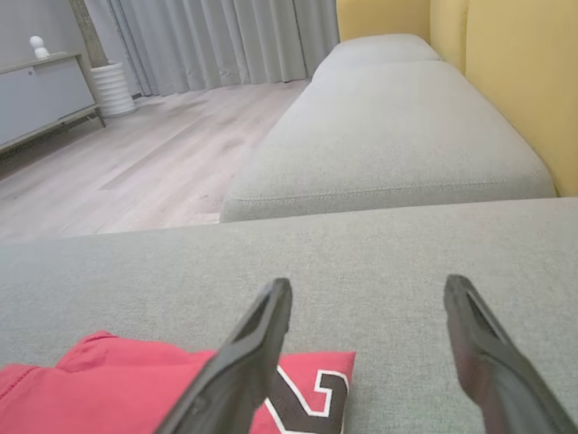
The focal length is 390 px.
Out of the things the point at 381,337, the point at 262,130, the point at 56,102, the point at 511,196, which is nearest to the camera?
the point at 381,337

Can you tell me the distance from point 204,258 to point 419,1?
255.8 centimetres

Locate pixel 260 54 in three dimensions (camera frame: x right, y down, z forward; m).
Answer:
(-0.231, -1.415, 3.631)

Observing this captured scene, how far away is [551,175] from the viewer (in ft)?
1.939

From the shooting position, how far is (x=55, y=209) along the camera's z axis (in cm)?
176.0

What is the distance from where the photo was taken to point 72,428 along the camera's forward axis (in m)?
0.219

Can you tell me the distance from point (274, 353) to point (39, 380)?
0.745 ft

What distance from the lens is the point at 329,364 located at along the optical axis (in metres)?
0.215

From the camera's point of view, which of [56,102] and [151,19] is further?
[151,19]

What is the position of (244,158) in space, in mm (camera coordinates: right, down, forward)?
(-200, -272, 1923)

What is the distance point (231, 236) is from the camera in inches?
17.84

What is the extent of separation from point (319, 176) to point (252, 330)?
0.557 meters

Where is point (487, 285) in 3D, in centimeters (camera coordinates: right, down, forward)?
(15.7, 5.3, 27.9)

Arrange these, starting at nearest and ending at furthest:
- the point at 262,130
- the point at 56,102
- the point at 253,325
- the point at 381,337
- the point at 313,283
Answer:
the point at 253,325, the point at 381,337, the point at 313,283, the point at 262,130, the point at 56,102

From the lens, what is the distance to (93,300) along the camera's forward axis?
0.379m

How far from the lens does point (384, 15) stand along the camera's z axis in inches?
97.80

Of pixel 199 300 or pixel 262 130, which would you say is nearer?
pixel 199 300

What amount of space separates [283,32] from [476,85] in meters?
2.633

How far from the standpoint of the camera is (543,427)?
0.177 feet

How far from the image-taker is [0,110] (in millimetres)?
2316

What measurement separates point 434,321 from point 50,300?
1.154ft

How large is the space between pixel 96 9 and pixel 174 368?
4.017 metres

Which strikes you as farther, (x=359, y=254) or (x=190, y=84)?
(x=190, y=84)
